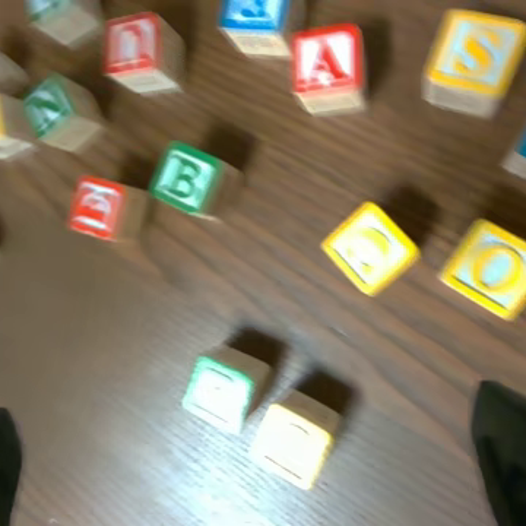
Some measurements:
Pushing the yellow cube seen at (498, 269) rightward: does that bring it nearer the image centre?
no
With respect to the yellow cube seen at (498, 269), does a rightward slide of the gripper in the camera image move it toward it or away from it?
toward it
